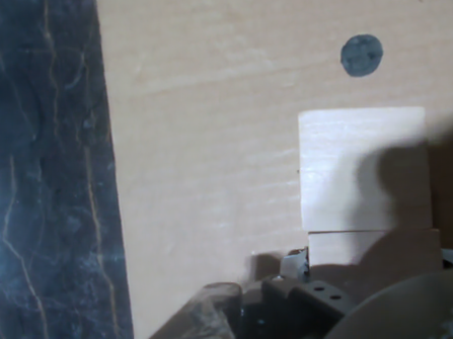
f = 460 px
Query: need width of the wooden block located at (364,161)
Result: ~4.7 centimetres
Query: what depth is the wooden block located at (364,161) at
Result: ~17.3 centimetres
